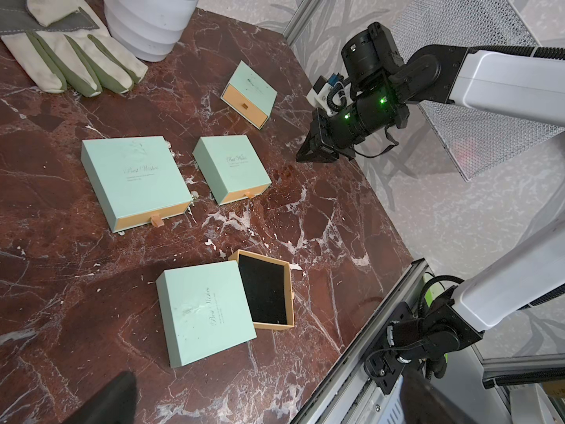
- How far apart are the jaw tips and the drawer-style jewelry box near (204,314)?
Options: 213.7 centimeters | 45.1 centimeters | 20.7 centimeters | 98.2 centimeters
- 20.7 centimeters
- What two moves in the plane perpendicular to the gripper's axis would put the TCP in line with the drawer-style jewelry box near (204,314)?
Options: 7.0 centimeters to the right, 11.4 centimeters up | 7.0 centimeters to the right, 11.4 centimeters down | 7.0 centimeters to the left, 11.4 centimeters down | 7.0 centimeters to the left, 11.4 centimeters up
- 7.0 centimeters to the left, 11.4 centimeters down
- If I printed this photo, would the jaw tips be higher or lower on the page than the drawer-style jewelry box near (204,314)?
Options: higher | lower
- lower
